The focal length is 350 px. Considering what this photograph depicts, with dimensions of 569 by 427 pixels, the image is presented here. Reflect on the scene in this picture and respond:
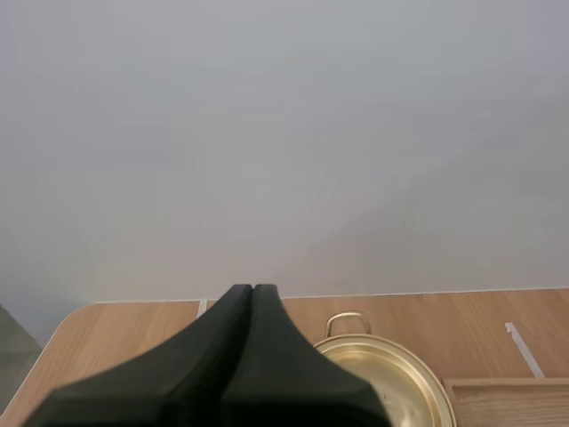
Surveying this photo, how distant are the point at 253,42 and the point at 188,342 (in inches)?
12.05

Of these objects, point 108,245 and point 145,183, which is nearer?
point 145,183

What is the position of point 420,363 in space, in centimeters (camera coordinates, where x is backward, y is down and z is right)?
(-37.3, 16.4, 14.0)

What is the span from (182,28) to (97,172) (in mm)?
201

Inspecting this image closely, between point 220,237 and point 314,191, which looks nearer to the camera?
point 314,191

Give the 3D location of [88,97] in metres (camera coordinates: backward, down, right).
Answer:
(-0.348, -0.117, -0.206)

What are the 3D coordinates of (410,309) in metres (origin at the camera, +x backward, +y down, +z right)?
(-0.521, 0.146, 0.180)

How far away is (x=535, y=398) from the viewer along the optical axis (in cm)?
40.1

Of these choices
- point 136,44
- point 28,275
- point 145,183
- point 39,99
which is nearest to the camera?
point 136,44

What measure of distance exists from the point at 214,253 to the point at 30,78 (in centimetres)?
28.5

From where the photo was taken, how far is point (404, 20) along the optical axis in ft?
1.014

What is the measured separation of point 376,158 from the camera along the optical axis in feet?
1.309

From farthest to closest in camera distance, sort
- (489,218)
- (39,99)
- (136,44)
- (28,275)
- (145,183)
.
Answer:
(28,275)
(489,218)
(145,183)
(39,99)
(136,44)

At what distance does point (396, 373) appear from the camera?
373 millimetres

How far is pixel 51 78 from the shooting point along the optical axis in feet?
1.106

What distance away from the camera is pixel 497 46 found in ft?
1.064

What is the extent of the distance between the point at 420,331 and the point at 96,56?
1.687 ft

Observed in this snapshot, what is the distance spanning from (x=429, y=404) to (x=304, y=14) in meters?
0.393

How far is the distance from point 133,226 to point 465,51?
0.434 metres

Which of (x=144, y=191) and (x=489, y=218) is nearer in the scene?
(x=144, y=191)

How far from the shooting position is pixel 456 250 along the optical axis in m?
0.489

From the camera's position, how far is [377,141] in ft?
1.266

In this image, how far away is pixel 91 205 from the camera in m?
0.437
